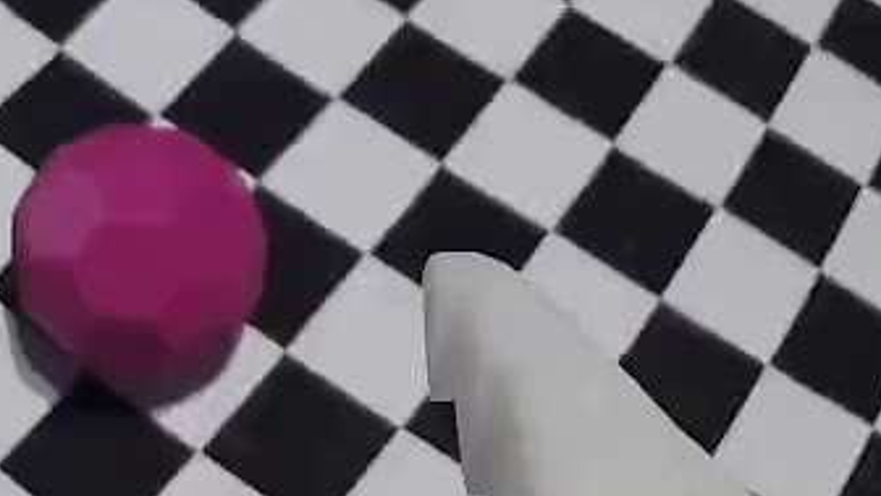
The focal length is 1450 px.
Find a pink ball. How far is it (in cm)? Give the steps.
Pixel: (137, 253)
Endpoints: (22, 200), (252, 315)
Span in pixels = sqrt((252 - 22)^2 + (315 - 200)^2) = 257 px
Real span: about 3.3 cm
Distance from the camera = focal length * real span / span in pixels = 1450 * 3.3 / 257 = 18.6 cm
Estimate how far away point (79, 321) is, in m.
0.18
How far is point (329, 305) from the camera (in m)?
0.20
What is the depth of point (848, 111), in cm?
23.0
